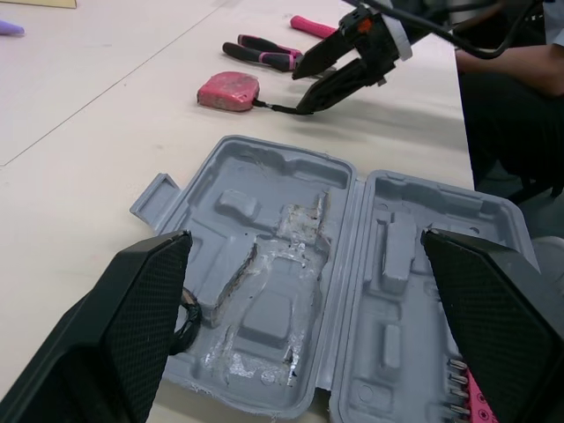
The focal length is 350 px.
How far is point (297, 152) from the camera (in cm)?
29.4
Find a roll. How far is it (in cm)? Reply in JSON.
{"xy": [187, 322], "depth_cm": 19.1}
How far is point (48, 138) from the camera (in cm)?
31.9
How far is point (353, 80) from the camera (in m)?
0.330
